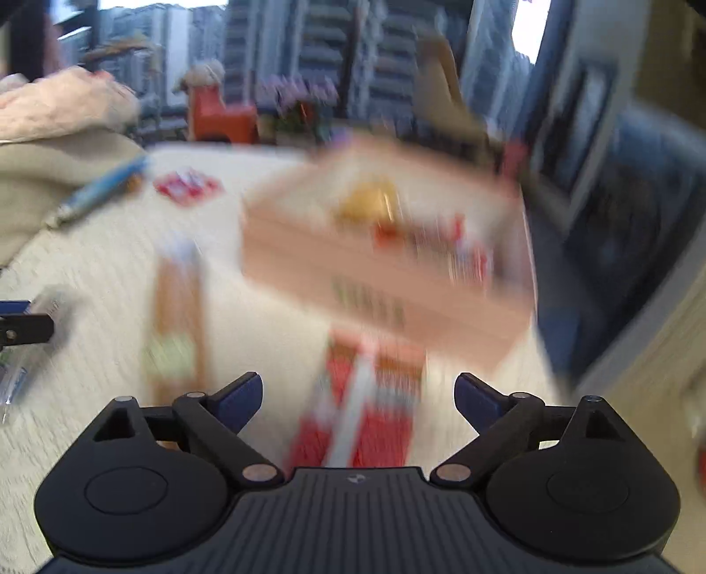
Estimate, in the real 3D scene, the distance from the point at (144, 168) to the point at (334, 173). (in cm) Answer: 23 centimetres
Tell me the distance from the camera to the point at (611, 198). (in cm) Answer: 118 centimetres
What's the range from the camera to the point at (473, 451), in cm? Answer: 6 centimetres
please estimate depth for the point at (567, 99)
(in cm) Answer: 147 centimetres
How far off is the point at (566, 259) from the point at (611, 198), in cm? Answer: 41 centimetres
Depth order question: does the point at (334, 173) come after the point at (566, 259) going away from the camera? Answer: no
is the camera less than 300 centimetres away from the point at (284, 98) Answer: yes
